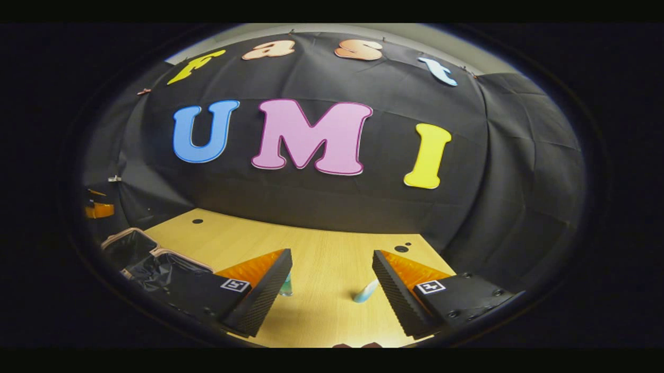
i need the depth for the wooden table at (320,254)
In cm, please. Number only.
47.6
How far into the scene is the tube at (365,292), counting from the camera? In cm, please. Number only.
25.9
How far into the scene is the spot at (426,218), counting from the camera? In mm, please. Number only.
605
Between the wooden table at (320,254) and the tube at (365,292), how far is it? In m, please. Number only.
0.243
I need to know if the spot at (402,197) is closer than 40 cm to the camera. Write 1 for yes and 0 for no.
0
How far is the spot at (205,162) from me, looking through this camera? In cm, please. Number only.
48.1
